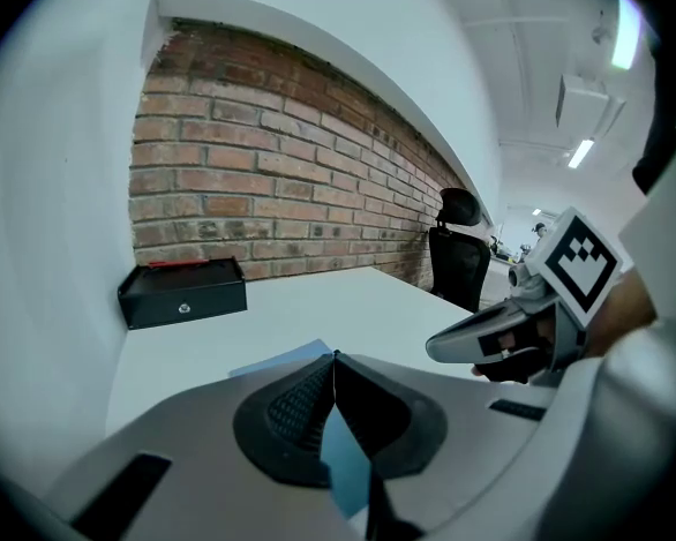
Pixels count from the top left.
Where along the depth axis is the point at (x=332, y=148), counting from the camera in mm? about 487 mm
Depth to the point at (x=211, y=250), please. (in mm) about 370 mm
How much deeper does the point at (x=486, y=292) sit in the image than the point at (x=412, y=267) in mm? about 275 mm
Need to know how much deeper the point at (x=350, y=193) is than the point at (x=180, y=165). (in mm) about 330 mm
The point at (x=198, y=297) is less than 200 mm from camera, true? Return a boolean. false
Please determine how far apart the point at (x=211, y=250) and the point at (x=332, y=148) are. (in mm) about 467 mm
